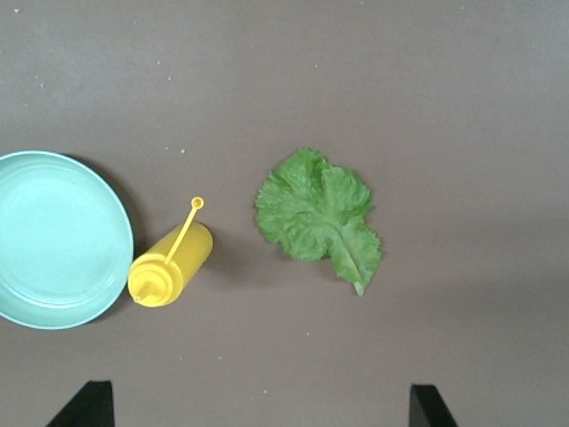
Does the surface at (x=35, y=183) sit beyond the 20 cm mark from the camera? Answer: yes
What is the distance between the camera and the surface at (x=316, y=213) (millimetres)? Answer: about 542 mm
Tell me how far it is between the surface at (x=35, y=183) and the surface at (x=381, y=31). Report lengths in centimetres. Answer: about 40 cm
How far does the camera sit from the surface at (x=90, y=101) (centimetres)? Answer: about 54 cm
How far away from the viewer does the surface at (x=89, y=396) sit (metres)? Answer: about 0.14 m
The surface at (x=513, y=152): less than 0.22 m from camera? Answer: no
